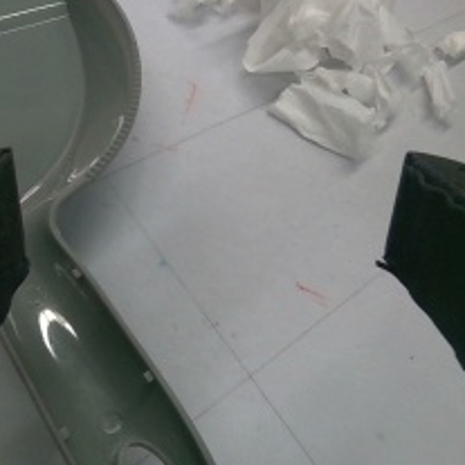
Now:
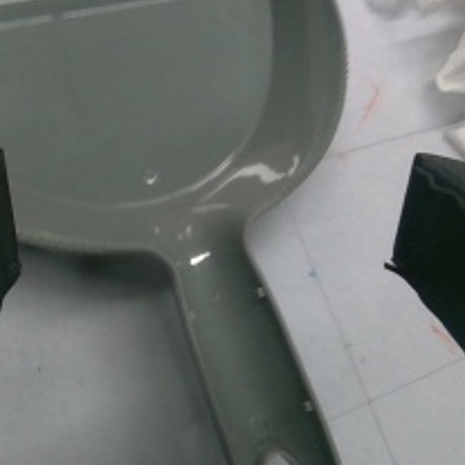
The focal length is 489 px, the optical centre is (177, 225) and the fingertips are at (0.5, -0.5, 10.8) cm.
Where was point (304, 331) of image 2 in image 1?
[165, 320]
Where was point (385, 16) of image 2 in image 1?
[188, 25]
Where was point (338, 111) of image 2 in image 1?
[133, 106]
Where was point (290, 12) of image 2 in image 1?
[93, 33]
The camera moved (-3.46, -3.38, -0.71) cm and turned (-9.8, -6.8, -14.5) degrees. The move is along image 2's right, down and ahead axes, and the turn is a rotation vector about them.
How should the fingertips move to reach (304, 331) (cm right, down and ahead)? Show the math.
Same point in image 1: (165, 320)
Lens distortion: small
With the camera's turn undone = (165, 320) rotated by (9.8, 6.8, 14.5) degrees = (210, 237)
Parallax in x = 210 - 304 = -94 px
Pixels from centre = 210 - 177 = 33 px
Depth = (focal length × move right - pixels from centre × move ahead) / parallax = (489 × (-3.46) - 33 × (-0.71)) / (-94) = (-1691.94 - (-23.43)) / (-94) = -1668.51 / (-94) = 17.8 cm
Right of the camera = (x - centre x) × depth / focal length = (304 - 177) × 17.8 / 489 = 4.6 cm
Down from the camera = (y - centre y) × depth / focal length = (331 - 225) × 17.8 / 489 = 3.9 cm
From the fingertips = (right, down, depth) - fingertips = (4.6, 3.9, 17.8) - (0.5, -0.5, 10.8) = (4.1, 4.4, 7.0) cm
Is that point where the fingertips would close? no
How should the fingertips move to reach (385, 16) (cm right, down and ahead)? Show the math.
Same point in image 1: (188, 25)
Lens distortion: small
With the camera's turn undone = (188, 25) rotated by (9.8, 6.8, 14.5) degrees = (316, -66)
Parallax in y = -66 - 16 = -82 px
Pixels from centre = -66 - 225 = -291 px
Depth = (focal length × move down - pixels from centre × move ahead) / parallax = (489 × (-3.38) - (-291) × (-0.71)) / (-82) = (-1652.82 - 206.61) / (-82) = -1859.43 / (-82) = 22.7 cm
Right of the camera = (x - centre x) × depth / focal length = (385 - 177) × 22.7 / 489 = 9.7 cm
Down from the camera = (y - centre y) × depth / focal length = (16 - 225) × 22.7 / 489 = -9.7 cm
From the fingertips = (right, down, depth) - fingertips = (9.7, -9.7, 22.7) - (0.5, -0.5, 10.8) = (9.2, -9.2, 11.9) cm
Is that point where the fingertips would close? no
